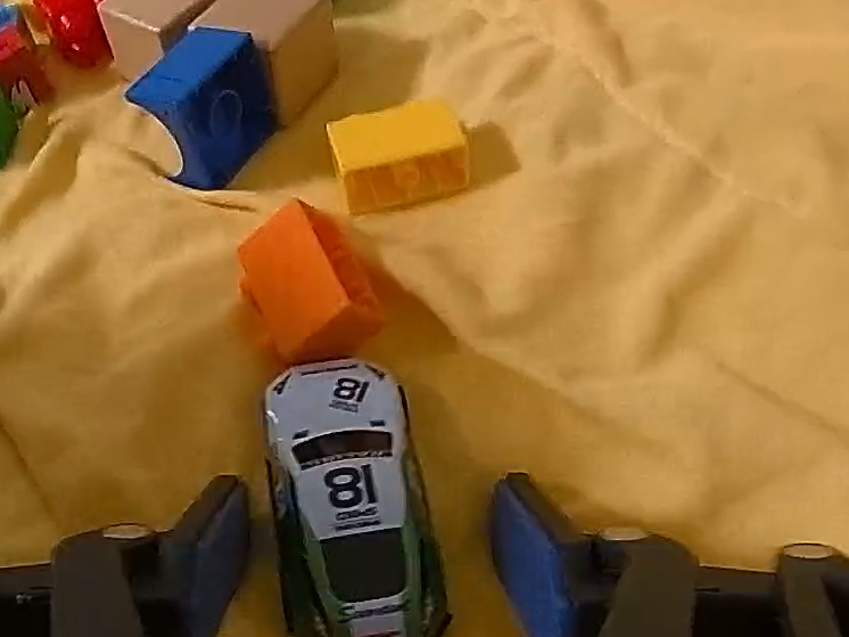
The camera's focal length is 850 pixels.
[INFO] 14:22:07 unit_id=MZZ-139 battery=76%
How wide is the orange brick seen at (311, 282) from the gripper's point of view, in meters? Return JSON.
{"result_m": 0.024}
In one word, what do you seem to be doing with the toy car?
Grasping
How long does the orange brick seen at (311, 282) measure from end to end, in meters? Return JSON.
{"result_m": 0.035}
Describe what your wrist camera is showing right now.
A toy car sits between the two gripper fingers on a wrinkled yellow cloth. Just ahead of it are an orange block and a yellow block, with a blue block next to some beige ones further back. A few more colourful items are partly visible in the top left corner.
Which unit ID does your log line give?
The unit ID in the log line is MZZ-139.
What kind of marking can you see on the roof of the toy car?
A large black number
